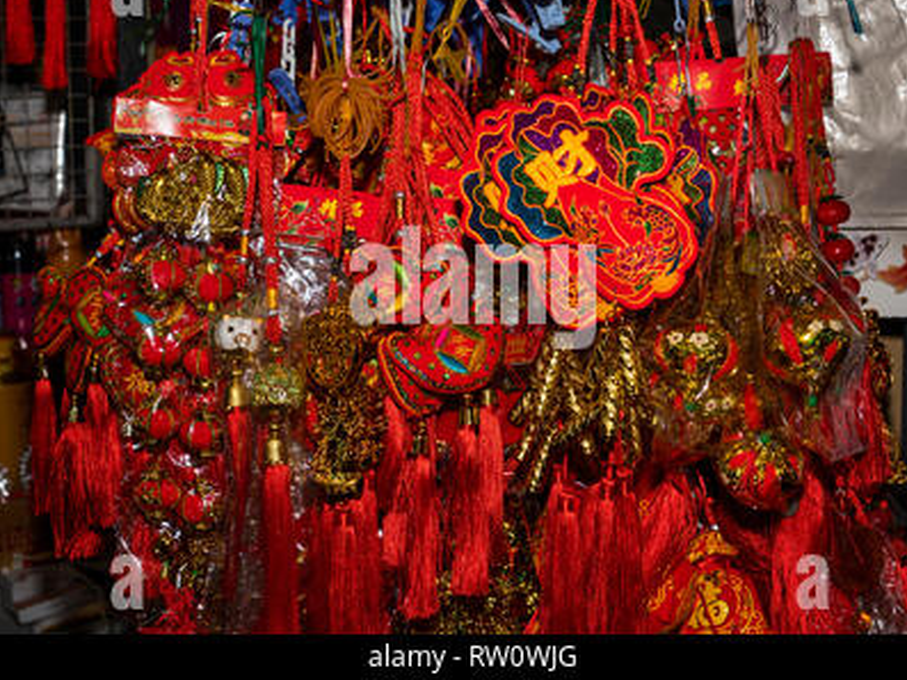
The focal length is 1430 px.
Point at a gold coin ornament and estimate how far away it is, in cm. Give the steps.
Location: (195, 197)
Endpoints: (138, 201), (245, 192)
Span in the image = √((245 − 138)² + (201 − 192)²) = 107 px
Actual span ≈ 7.4 cm
Depth = focal length × actual span / span in the image = 1430 × 7.4 / 107 = 98.9 cm
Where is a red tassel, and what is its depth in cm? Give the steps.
Location: (238, 489)
Endpoints: (231, 594), (243, 409)
Span in the image = √((243 − 231)² + (594 − 409)²) = 185 px
Actual span ≈ 12.6 cm
Depth = focal length × actual span / span in the image = 1430 × 12.6 / 185 = 97.4 cm
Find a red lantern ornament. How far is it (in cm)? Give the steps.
Location: (759, 468)
Endpoints: (720, 441), (793, 494)
Span in the image = √((793 − 720)² + (494 − 441)²) = 90 px
Actual span ≈ 5.8 cm
Depth = focal length × actual span / span in the image = 1430 × 5.8 / 90 = 92.2 cm
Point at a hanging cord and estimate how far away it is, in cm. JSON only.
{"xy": [709, 10], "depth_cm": 107.2}
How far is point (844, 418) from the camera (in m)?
0.940
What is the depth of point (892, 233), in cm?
125.7
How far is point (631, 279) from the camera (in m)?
0.941
